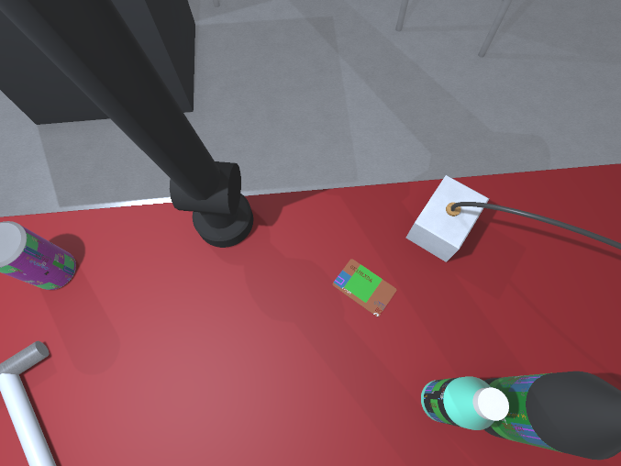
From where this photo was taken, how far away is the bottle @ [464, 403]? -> 40.4 cm
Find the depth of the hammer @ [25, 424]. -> 50.7 cm
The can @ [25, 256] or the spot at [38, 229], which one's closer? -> The can @ [25, 256]
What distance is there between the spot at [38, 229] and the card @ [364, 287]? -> 54.6 cm
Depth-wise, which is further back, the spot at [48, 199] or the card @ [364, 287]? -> The spot at [48, 199]
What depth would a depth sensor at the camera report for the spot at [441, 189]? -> 59.2 cm
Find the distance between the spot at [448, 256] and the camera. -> 59.3 cm
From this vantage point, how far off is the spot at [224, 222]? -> 58.6 cm
